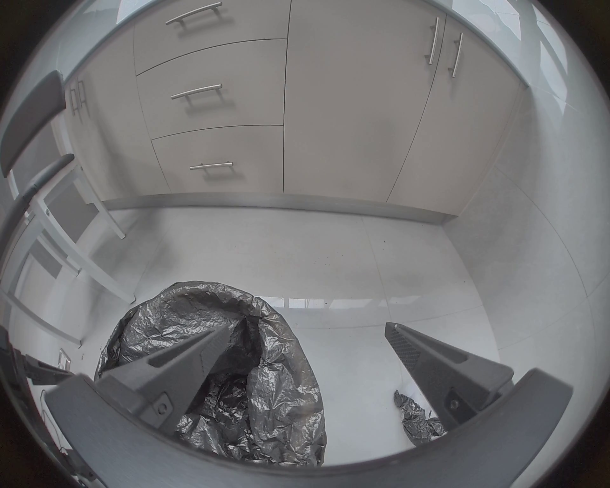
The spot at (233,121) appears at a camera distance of 36.3 centimeters.
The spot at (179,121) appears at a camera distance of 33.4 centimeters.
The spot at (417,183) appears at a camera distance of 49.8 centimeters.
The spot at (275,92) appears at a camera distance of 31.2 centimeters.
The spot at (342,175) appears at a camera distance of 49.9 centimeters.
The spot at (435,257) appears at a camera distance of 57.5 centimeters.
